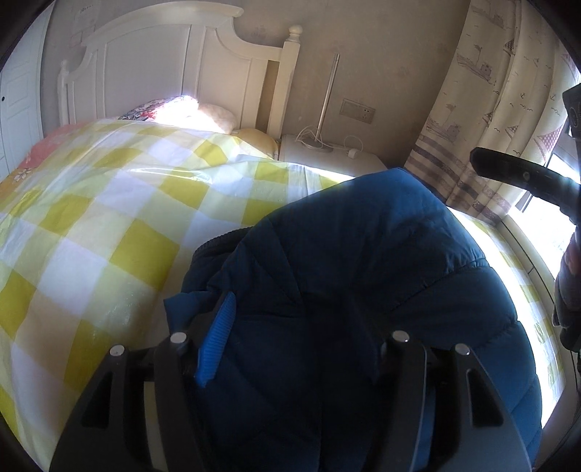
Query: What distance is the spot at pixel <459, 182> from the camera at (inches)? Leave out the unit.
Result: 25.6
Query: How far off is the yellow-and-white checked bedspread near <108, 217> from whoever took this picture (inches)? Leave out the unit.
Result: 6.4
